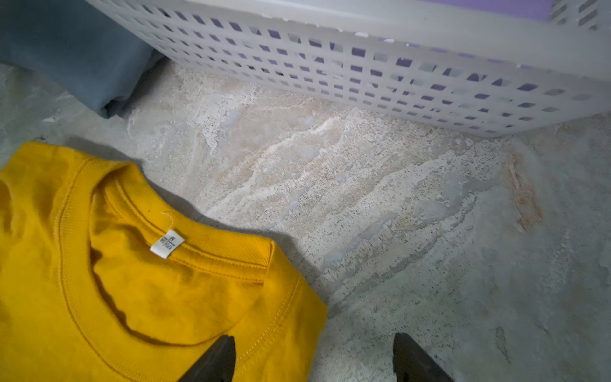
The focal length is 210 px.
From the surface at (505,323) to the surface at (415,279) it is 6.1 centimetres.
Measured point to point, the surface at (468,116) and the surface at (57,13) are 33.3 centimetres apart.
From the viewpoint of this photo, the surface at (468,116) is 13.2 centimetres away.
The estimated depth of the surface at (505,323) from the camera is 14.0 centimetres.
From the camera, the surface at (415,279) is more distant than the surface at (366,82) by 2.1 centimetres.
